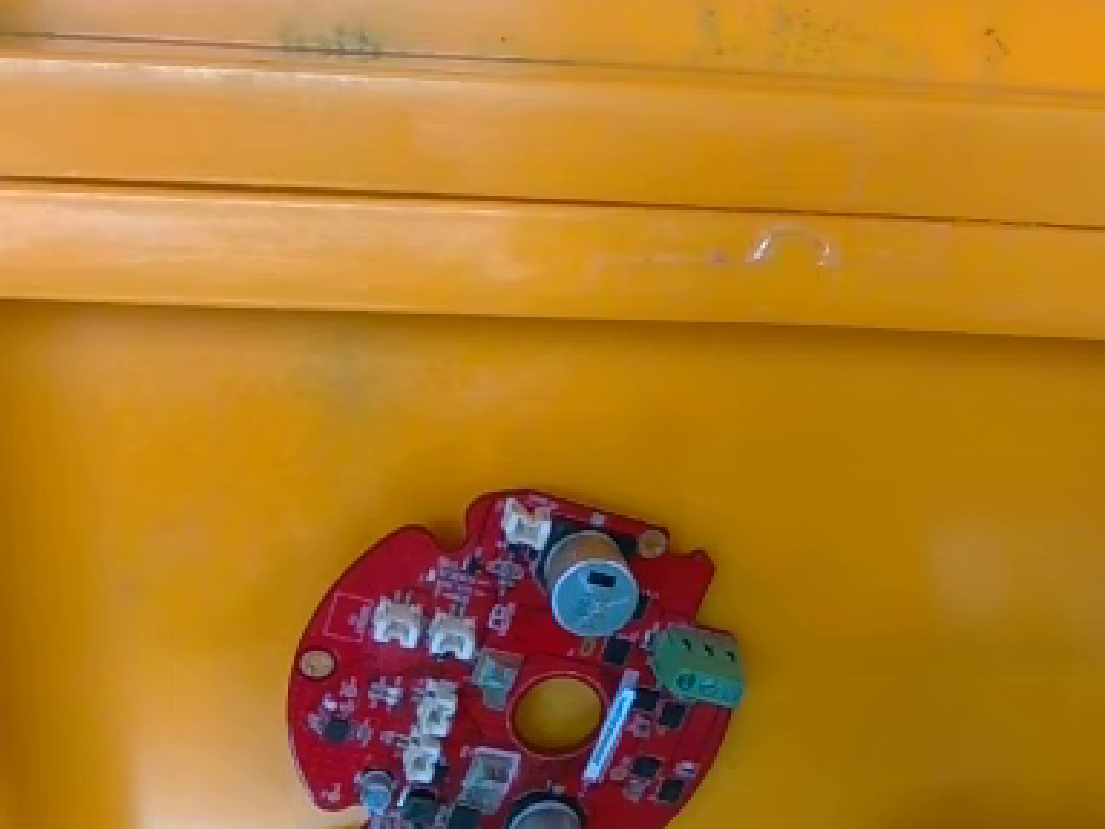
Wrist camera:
The metal cylinder at [588, 585] has a width of 0.015 meters.
Of the pair the labelled yellow bin at [346, 87] and the metal cylinder at [588, 585], the one farther out is the metal cylinder.
